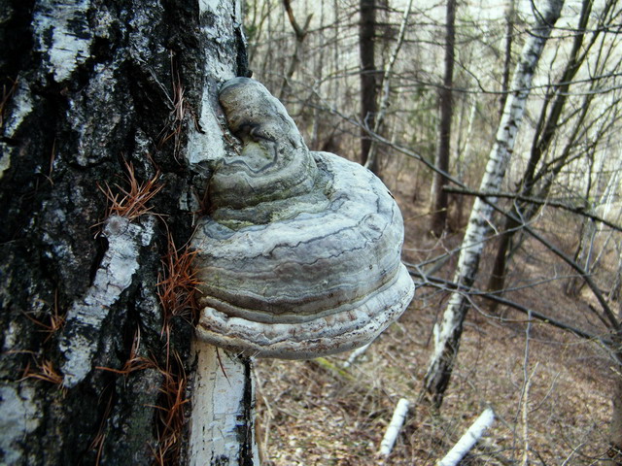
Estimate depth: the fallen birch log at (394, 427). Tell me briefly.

About 9.8 ft from the camera.

